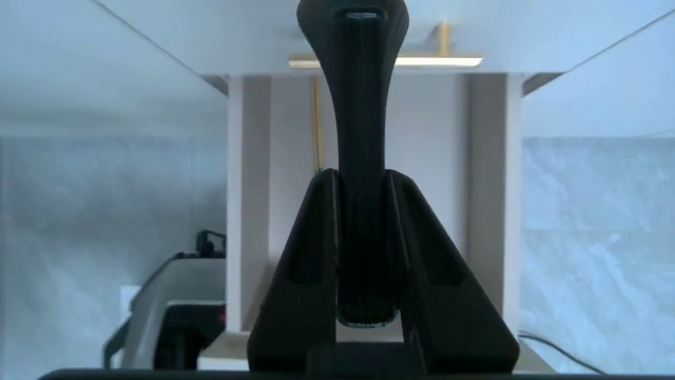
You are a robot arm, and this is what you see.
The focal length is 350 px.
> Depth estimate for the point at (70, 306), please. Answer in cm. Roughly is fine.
Roughly 104 cm from the viewpoint.
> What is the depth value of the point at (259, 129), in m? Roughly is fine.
The camera is 0.51 m from the point at (259, 129).
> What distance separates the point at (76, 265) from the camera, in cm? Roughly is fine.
I'd estimate 101 cm.
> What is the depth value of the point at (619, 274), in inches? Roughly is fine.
Estimated at 34 in.
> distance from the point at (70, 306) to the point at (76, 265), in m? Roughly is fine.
Just about 0.14 m.
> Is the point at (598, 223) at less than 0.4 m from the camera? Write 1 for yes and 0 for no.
0
